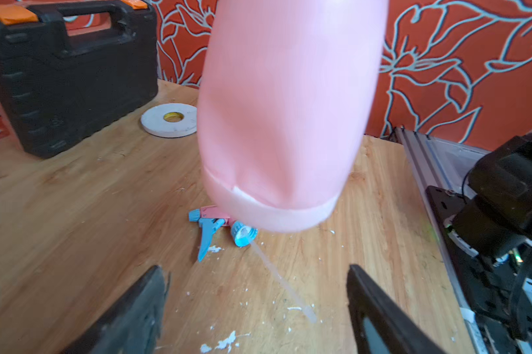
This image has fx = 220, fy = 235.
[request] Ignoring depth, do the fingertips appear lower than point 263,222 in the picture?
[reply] yes
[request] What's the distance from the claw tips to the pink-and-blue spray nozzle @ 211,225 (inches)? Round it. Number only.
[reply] 8
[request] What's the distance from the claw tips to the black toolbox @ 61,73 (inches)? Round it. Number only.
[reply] 15
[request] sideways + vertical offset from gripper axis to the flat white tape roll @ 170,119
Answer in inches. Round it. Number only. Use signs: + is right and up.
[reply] (-7, -3)
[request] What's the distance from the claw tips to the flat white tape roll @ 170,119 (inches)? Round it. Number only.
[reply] 17
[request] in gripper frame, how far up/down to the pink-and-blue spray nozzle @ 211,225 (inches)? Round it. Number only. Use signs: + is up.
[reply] -5
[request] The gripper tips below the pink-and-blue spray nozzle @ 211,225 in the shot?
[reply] yes
